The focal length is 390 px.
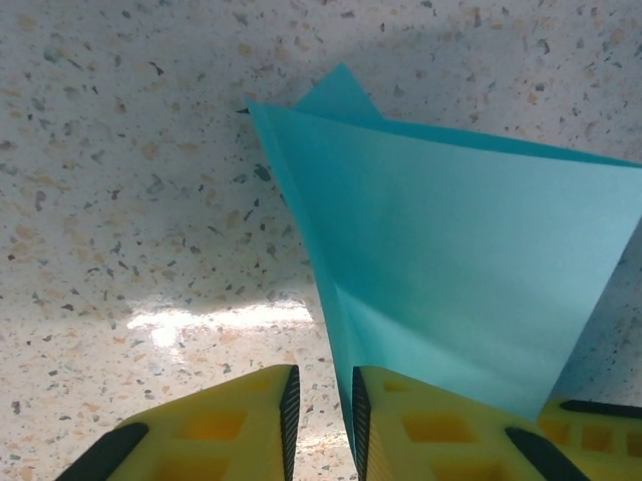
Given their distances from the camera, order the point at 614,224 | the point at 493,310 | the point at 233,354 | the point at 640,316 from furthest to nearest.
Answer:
the point at 640,316
the point at 233,354
the point at 493,310
the point at 614,224

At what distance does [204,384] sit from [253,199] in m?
0.06

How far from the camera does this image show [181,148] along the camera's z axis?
0.10m

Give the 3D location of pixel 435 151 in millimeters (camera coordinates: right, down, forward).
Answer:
(26, -20, 89)

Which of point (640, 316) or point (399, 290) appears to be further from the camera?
point (640, 316)

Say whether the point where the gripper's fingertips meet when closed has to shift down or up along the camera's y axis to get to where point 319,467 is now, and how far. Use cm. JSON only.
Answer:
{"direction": "down", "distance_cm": 4.8}

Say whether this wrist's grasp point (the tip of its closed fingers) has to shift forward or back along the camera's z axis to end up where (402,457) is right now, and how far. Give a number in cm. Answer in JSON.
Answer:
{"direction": "back", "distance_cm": 3.7}

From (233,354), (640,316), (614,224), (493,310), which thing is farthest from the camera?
(640,316)

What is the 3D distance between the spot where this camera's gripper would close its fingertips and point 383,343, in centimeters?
2.9

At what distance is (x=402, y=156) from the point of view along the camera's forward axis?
0.09 metres

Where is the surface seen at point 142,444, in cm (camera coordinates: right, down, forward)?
(-2.7, 3.1, 5.9)

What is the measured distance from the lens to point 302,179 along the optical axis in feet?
0.33

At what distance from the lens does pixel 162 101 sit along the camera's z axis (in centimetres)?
9.3

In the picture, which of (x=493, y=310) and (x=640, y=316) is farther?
(x=640, y=316)

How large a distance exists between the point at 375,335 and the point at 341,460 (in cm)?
5.8

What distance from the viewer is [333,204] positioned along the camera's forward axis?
102 mm

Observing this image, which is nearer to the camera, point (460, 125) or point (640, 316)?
point (460, 125)

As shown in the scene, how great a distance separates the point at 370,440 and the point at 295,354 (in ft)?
0.20

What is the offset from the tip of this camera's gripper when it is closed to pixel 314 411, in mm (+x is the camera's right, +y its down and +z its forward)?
(-3, 24, 38)

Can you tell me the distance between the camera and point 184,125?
0.10 metres

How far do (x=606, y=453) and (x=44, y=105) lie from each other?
177mm

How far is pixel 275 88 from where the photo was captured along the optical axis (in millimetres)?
97

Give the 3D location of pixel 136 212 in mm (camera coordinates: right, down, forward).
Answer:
(-47, -7, 100)

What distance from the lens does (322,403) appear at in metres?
0.13

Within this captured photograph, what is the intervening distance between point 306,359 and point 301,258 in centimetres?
3.5

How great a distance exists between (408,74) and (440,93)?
11 mm

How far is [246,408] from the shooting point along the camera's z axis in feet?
0.23
